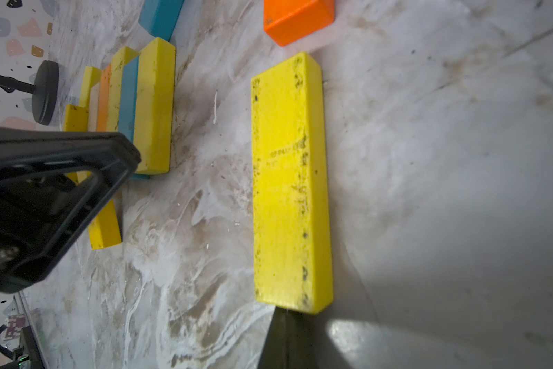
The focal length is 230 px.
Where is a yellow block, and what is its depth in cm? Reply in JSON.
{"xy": [291, 179], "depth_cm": 8.6}
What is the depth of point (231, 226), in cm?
12.5
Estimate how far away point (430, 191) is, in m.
0.073
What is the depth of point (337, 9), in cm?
9.7
